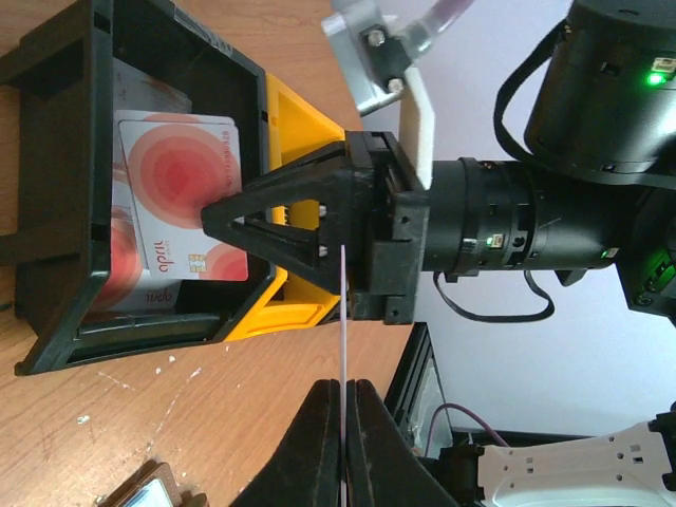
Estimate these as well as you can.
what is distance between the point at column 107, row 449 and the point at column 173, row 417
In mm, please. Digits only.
47
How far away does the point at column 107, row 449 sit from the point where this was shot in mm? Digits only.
230
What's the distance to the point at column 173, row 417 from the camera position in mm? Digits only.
272
